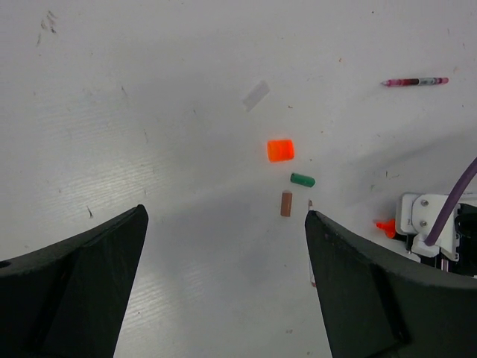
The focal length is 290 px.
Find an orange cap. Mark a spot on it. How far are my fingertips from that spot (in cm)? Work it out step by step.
Where the fingertips would meet: pixel (225, 215), depth ≈ 14.9 cm
Orange cap: pixel (280, 151), depth ≈ 37.9 cm
Ahead = object depth − fingertip depth = 37.9 − 14.9 = 23.0 cm
Right of the fingertips ≈ 6.2 cm
Down from the fingertips ≈ -5.6 cm
Distance = √(ahead² + right² + down²) = √(23.0² + 6.2² + (-5.6)²) = 24.5 cm
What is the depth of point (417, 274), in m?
0.071
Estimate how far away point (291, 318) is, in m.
0.375
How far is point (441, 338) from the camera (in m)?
0.055
